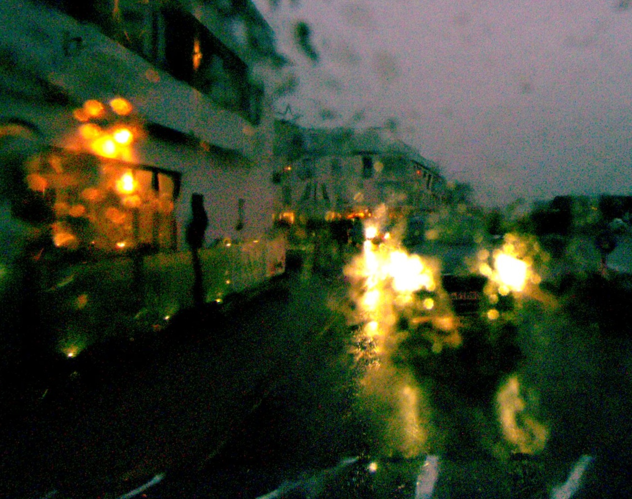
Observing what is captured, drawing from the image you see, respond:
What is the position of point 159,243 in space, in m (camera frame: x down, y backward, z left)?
(-0.16, -11.30, 3.23)

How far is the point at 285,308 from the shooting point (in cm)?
917

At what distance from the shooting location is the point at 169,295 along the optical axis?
21.1 ft

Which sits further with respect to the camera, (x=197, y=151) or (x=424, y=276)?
(x=197, y=151)

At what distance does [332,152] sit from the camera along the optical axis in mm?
54694

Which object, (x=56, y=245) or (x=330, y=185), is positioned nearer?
(x=56, y=245)

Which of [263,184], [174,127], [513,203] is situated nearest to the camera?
[174,127]

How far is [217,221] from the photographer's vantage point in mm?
13183

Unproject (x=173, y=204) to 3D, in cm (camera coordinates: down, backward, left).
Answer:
(-103, -1117, 293)

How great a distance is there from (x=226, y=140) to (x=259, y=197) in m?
3.12

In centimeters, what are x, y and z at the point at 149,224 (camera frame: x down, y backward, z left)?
(-60, -1194, 363)

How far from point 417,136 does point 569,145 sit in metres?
70.8

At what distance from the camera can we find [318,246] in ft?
51.8

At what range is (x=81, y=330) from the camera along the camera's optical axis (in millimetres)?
5057

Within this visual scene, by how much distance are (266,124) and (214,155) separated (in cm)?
480

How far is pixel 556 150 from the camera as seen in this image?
7.08 m

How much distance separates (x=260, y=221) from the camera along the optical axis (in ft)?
54.3

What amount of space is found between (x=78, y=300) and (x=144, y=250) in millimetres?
6297

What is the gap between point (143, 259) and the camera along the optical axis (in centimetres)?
1106

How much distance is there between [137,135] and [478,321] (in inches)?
288

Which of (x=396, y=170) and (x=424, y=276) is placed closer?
(x=424, y=276)

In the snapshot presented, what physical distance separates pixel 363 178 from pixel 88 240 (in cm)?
4303

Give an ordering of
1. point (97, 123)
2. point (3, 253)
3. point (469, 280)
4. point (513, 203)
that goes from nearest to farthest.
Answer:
point (469, 280) → point (3, 253) → point (97, 123) → point (513, 203)
